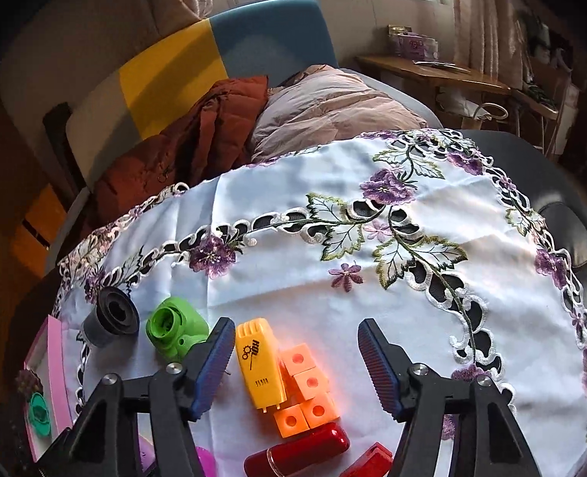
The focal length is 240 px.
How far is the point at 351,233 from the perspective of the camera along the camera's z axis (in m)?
0.23

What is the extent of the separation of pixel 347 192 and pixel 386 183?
0.05m

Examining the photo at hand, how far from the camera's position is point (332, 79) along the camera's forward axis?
18.11 inches

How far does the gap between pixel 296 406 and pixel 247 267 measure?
14.0 centimetres

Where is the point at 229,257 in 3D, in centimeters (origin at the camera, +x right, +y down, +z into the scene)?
(-6.7, 1.9, 24.0)

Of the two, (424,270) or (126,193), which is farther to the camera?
(126,193)

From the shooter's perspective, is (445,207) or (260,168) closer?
(445,207)

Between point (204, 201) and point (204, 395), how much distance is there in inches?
11.22

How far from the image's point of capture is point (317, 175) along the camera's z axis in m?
0.29

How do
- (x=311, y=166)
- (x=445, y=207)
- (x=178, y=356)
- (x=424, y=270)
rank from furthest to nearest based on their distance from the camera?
(x=311, y=166), (x=445, y=207), (x=424, y=270), (x=178, y=356)

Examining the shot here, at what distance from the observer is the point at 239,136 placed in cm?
49.0

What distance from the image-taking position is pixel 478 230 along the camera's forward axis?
0.19 m

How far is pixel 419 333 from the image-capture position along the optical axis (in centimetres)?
15.2

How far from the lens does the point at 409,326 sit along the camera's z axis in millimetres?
159

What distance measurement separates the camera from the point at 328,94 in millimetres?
427

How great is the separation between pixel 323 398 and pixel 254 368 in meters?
0.05

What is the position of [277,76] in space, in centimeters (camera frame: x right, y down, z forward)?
(-5.5, -55.1, 66.1)

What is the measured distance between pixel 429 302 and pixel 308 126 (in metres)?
0.38

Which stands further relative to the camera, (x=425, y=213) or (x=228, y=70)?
(x=228, y=70)

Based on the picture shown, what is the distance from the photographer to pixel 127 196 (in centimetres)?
50.3

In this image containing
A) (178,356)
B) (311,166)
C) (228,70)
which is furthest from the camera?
(228,70)

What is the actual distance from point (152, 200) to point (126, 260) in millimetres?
132

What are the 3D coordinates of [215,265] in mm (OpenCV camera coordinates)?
(-81, 28, 237)
